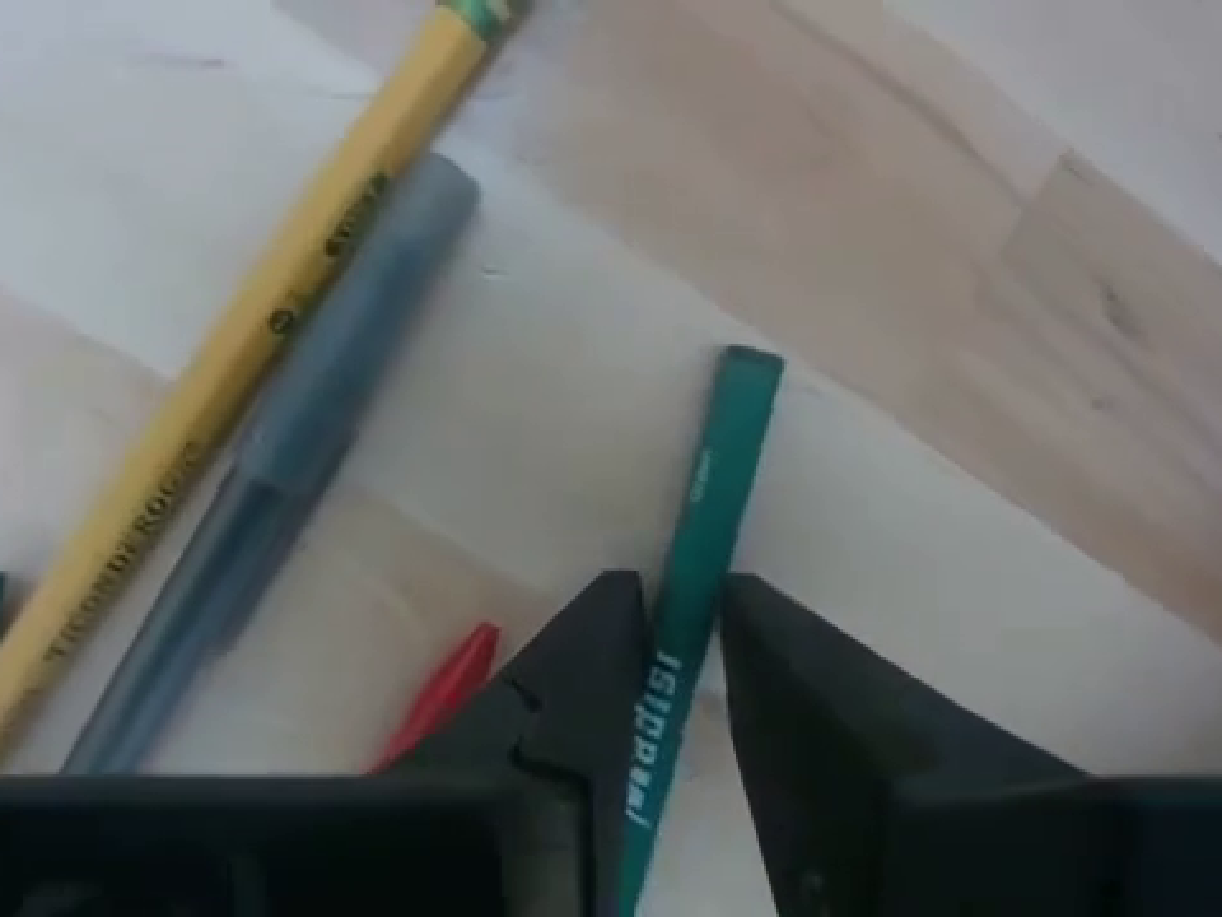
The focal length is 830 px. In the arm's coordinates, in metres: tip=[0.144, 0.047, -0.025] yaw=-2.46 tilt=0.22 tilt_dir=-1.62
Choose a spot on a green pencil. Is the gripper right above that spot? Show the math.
Green pencil: pixel (701, 497)
Where the gripper would land: (676, 604)
Error right in the picture ≈ 0.001 m
Error up in the picture ≈ 0.016 m
Picture right, in the arm's axes = (cos(yaw), sin(yaw)) = (cos(-2.46), sin(-2.46)) = (-0.777, -0.630)
Picture up, in the arm's axes = (-sin(yaw), cos(yaw)) = (0.630, -0.777)
Move = error right × picture right + error up × picture up = 0.001 × (-0.777, -0.630) + 0.016 × (0.630, -0.777) = (0.009, -0.013) m
Target = tip + move = (0.144, 0.047) + (0.009, -0.013) = (0.153, 0.034) m
Length of the move = √(0.009² + (-0.013)²) = 0.016 m
Lined up (within 0.02 m)? 0.016 < 0.02, so yes
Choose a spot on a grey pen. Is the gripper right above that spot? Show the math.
Grey pen: pixel (263, 561)
Where the gripper would land: (676, 604)
Error right in the picture ≈ -0.051 m
Error up in the picture ≈ 0.010 m
Picture right, in the arm's axes = (cos(yaw), sin(yaw)) = (cos(-2.46), sin(-2.46)) = (-0.777, -0.630)
Picture up, in the arm's axes = (-sin(yaw), cos(yaw)) = (0.630, -0.777)
Move = error right × picture right + error up × picture up = -0.051 × (-0.777, -0.630) + 0.010 × (0.630, -0.777) = (0.046, 0.024) m
Target = tip + move = (0.144, 0.047) + (0.046, 0.024) = (0.190, 0.071) m
Length of the move = √(0.046² + 0.024²) = 0.052 m
Lined up (within 0.02 m)? 0.052 ≥ 0.02, so no
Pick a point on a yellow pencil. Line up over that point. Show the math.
Yellow pencil: pixel (263, 332)
Where the gripper would land: (676, 604)
Error right in the picture ≈ -0.049 m
Error up in the picture ≈ 0.036 m
Picture right, in the arm's axes = (cos(yaw), sin(yaw)) = (cos(-2.46), sin(-2.46)) = (-0.777, -0.630)
Picture up, in the arm's axes = (-sin(yaw), cos(yaw)) = (0.630, -0.777)
Move = error right × picture right + error up × picture up = -0.049 × (-0.777, -0.630) + 0.036 × (0.630, -0.777) = (0.061, 0.003) m
Target = tip + move = (0.144, 0.047) + (0.061, 0.003) = (0.205, 0.050) m
Length of the move = √(0.061² + 0.003²) = 0.061 m
Lined up before the move (within 0.02 m)? 0.061 ≥ 0.02, so no
